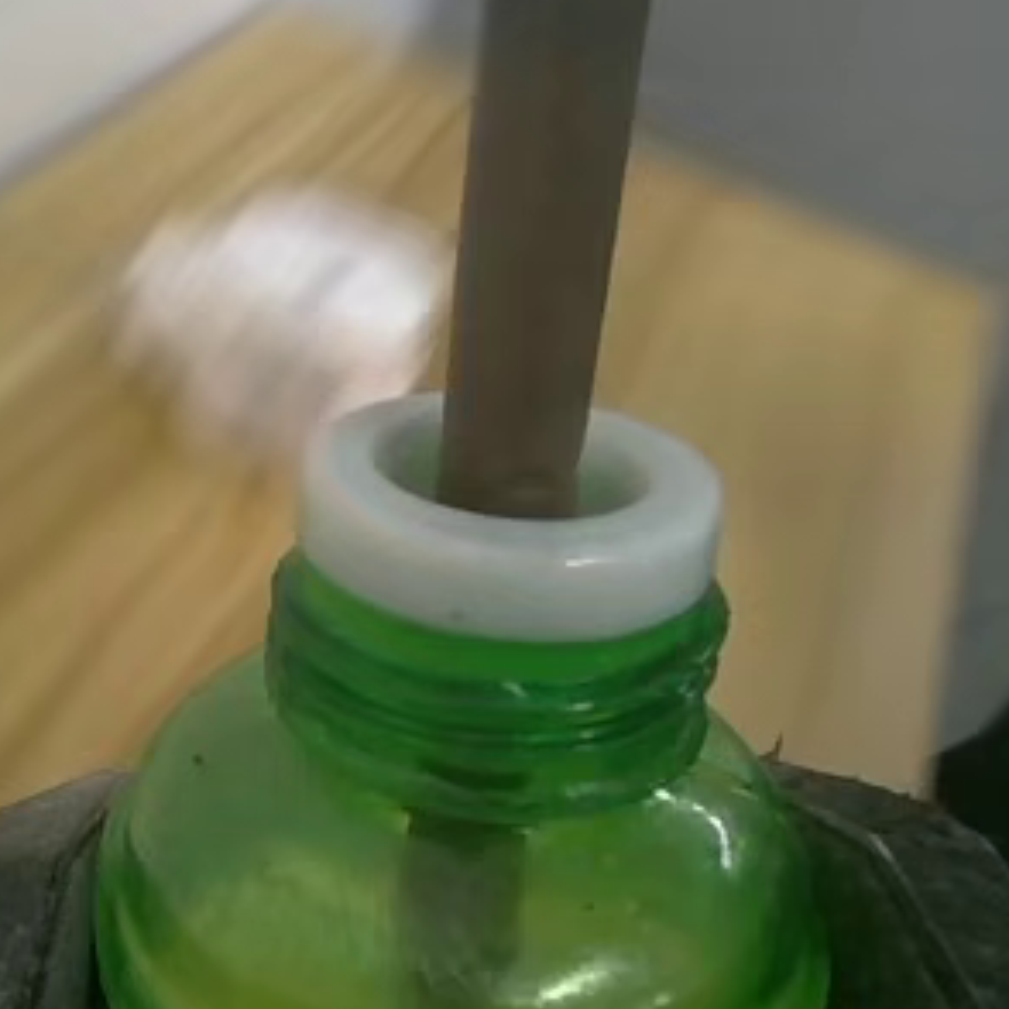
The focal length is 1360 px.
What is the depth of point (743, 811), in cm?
7.7
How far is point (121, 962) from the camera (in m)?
0.07
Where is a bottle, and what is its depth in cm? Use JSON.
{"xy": [468, 972], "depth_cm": 6.8}
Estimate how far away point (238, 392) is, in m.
0.33
